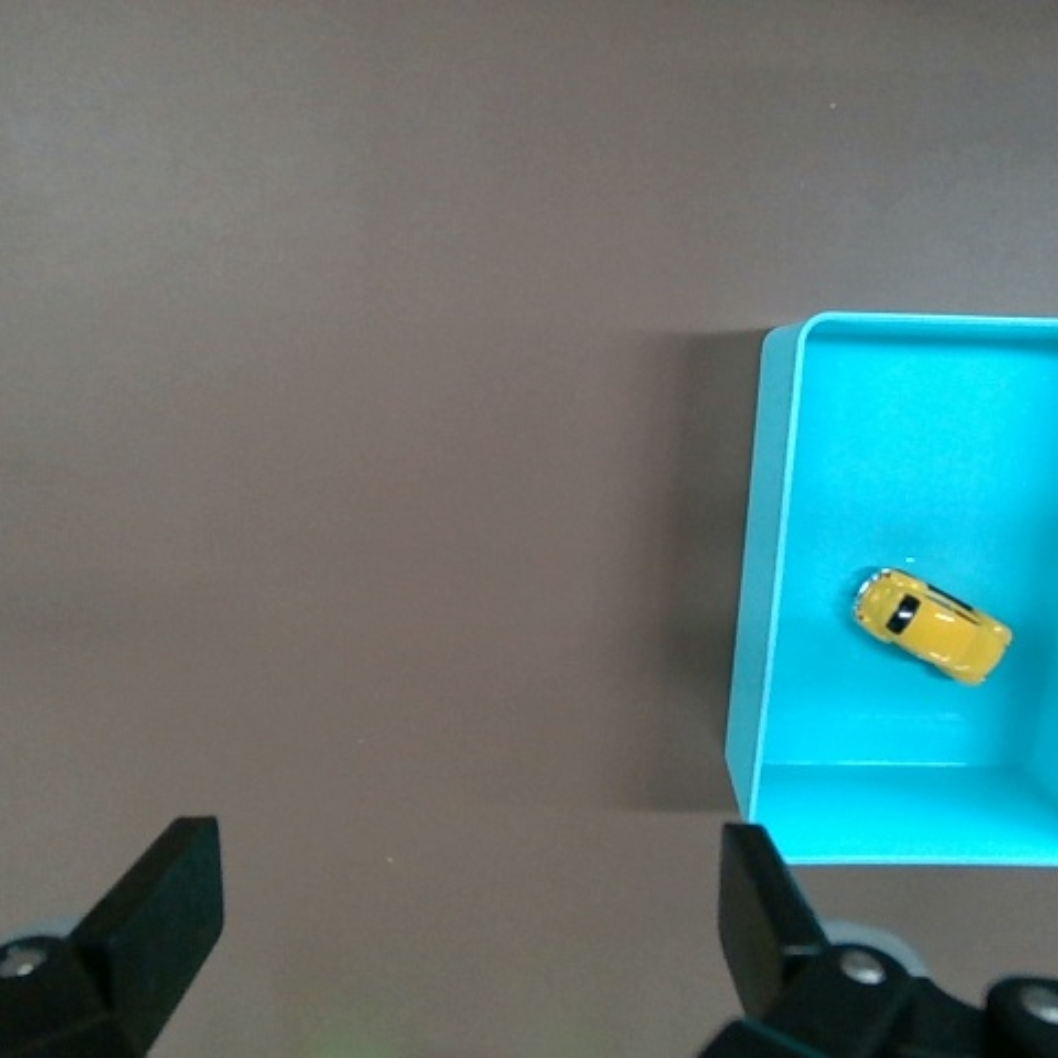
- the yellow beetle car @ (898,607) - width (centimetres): 4.3
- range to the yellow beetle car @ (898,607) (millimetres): 543
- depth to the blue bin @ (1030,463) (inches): 21.7
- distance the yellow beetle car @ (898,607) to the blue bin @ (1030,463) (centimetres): 12.9
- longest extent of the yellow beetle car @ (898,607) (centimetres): 10.0
